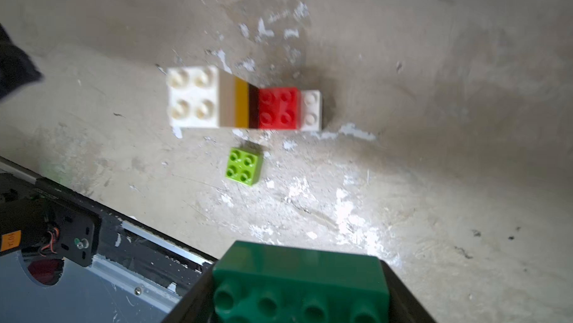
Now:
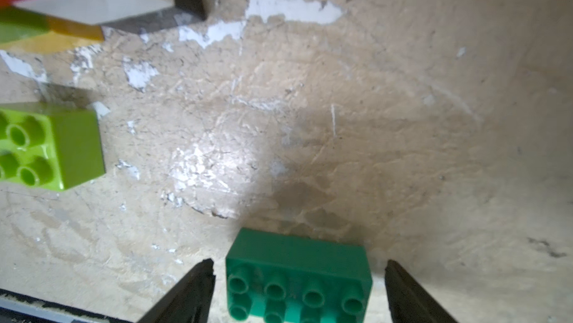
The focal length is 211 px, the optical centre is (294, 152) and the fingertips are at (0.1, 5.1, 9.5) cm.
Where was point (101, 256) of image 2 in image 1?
[237, 224]
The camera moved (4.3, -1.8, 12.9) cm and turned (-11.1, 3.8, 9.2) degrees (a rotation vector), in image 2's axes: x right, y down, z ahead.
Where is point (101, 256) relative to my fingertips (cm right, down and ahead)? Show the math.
Same point in image 1: (237, 224)
Lens distortion: small
Corrected for the turn = (237, 224) rotated by (11.1, -3.8, -9.2) degrees = (234, 191)
Parallax in x = 234 - 101 = 133 px
Pixels from centre = 234 - 294 = -60 px
Depth = (focal length * move right - pixels from centre * move ahead) / parallax = (211 * 4.3 - (-60) * 12.9) / 133 = (907.3 - (-774)) / 133 = 1681.3 / 133 = 12.6 cm
Right of the camera ≈ -11.6 cm
Down from the camera ≈ 5.8 cm
From the fingertips = (right, down, depth) - fingertips = (-11.6, 5.8, 12.6) - (0.1, 5.1, 9.5) = (-11.7, 0.7, 3.1) cm
Between the fingers? no
